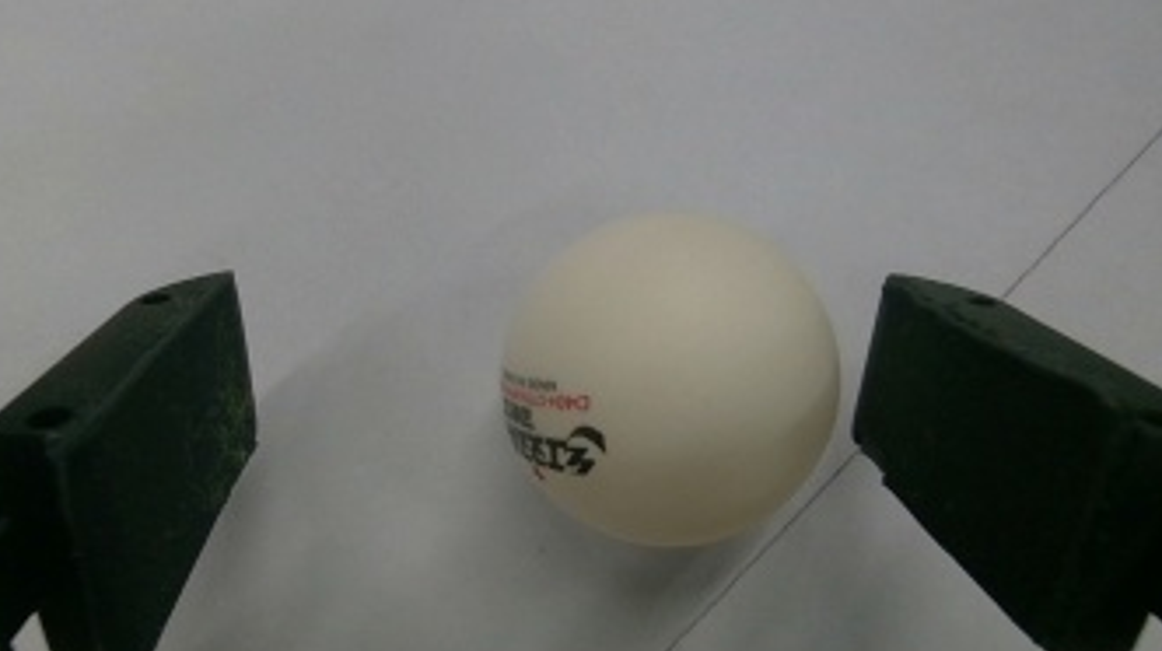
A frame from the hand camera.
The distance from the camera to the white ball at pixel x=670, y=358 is 76 mm.
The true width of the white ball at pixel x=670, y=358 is 37 mm.
